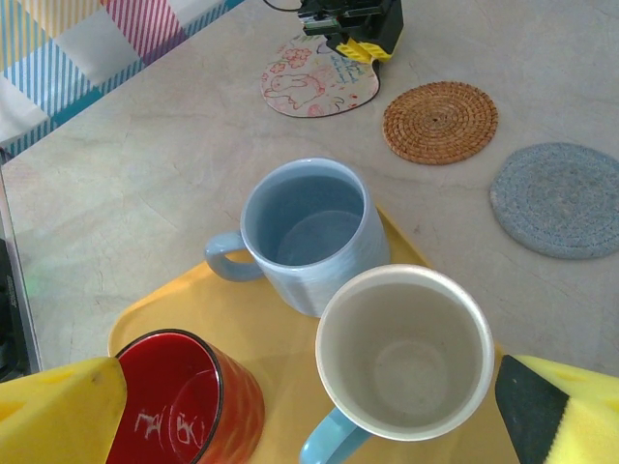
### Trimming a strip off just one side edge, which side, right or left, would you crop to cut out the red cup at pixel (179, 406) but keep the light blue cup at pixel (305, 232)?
left

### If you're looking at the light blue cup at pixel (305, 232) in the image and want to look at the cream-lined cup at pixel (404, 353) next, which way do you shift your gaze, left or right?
right

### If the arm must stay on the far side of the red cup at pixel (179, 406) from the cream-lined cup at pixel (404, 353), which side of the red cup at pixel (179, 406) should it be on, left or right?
left

